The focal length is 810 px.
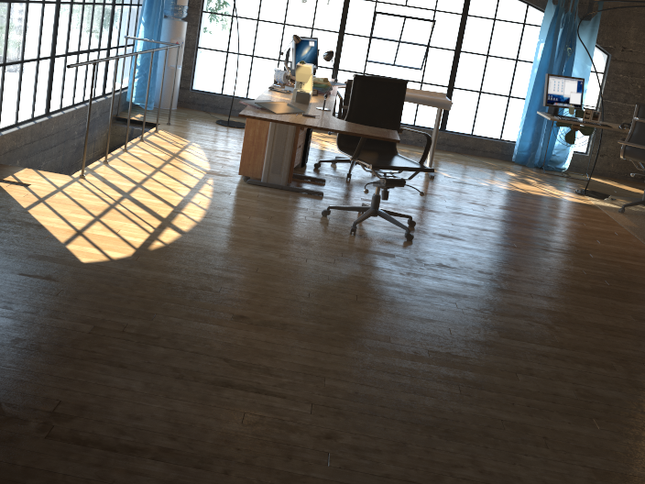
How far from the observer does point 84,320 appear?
3.39 metres

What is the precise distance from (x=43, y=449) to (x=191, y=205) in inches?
119

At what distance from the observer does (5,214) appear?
179 inches

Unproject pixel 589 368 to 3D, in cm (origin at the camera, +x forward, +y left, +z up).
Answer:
(388, -122, -57)

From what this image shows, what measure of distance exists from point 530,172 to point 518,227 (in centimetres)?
283

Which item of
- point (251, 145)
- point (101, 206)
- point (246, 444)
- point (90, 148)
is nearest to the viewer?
point (246, 444)

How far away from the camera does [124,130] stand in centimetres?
818

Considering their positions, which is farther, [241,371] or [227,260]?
[227,260]

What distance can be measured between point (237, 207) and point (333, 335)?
2.03 meters

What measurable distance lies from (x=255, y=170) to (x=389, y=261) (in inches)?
69.3

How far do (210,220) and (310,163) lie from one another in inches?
97.6

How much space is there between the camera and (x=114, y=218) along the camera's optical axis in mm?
4814

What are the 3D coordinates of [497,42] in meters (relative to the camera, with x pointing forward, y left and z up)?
(19.70, -4.27, 4.87)

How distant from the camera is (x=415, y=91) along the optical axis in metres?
7.97

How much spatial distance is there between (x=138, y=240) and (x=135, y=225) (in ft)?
0.96

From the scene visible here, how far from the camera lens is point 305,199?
20.0 feet

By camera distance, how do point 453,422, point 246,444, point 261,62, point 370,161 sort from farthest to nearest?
point 261,62 → point 370,161 → point 453,422 → point 246,444

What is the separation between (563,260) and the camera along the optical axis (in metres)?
5.63

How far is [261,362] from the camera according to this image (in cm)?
332

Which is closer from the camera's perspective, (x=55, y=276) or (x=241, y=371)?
(x=241, y=371)

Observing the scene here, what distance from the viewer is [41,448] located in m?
2.48

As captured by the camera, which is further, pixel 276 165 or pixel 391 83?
pixel 276 165

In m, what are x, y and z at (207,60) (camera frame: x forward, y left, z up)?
(24.64, 3.58, 5.65)
